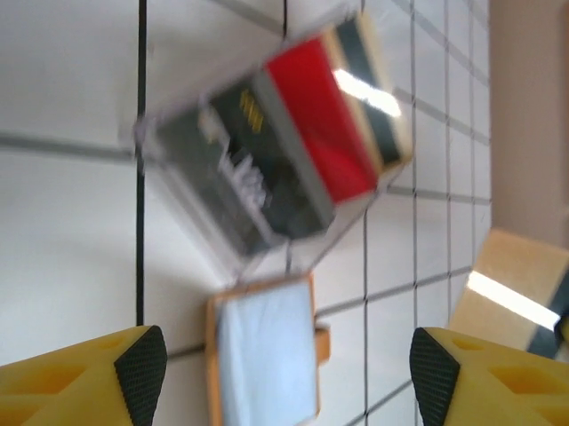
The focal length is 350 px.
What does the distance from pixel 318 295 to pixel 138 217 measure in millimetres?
148

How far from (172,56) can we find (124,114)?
0.140 ft

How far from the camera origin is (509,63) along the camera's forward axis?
0.621 m

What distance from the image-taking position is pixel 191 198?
189 millimetres

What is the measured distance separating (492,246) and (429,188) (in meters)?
0.274

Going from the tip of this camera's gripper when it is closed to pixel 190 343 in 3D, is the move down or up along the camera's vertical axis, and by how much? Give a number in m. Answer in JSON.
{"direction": "down", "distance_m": 0.034}

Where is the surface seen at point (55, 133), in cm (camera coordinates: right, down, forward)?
(-9.4, -3.4, 14.4)

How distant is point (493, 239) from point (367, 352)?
7.62 inches

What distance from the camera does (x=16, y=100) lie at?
0.443ft

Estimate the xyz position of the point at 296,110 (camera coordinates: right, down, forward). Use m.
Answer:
(0.007, -0.053, 0.179)

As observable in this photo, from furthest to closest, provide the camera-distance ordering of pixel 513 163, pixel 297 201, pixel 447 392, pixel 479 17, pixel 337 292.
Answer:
pixel 513 163 → pixel 479 17 → pixel 337 292 → pixel 297 201 → pixel 447 392

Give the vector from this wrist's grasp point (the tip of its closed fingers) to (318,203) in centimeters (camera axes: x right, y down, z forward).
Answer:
(1.7, -4.0, 8.6)

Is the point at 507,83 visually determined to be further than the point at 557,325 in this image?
Yes

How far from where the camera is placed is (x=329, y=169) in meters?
0.194

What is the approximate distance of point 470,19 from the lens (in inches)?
20.93

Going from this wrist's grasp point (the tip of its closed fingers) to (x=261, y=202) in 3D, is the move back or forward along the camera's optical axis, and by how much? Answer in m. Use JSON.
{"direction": "forward", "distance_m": 0.088}

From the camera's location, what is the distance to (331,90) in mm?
173

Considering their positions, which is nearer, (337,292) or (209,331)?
(209,331)

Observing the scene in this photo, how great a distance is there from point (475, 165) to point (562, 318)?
1.426 ft

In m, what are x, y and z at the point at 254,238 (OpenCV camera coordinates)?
(-0.016, 0.013, 0.195)

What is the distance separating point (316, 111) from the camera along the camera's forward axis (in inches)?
7.03

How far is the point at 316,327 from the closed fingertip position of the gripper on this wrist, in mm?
175

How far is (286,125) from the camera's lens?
163 millimetres

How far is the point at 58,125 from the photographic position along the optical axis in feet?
0.476

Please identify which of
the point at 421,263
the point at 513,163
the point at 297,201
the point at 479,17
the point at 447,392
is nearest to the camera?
the point at 447,392

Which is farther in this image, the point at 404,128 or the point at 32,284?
the point at 404,128

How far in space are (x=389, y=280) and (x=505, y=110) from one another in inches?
18.75
